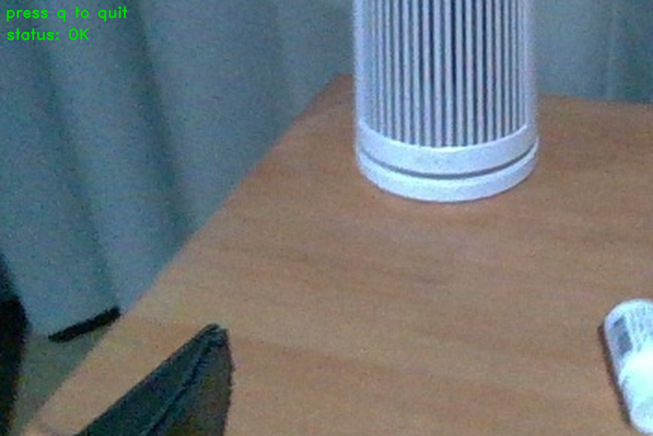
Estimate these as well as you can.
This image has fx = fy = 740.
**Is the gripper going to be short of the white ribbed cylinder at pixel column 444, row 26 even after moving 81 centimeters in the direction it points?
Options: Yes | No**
No

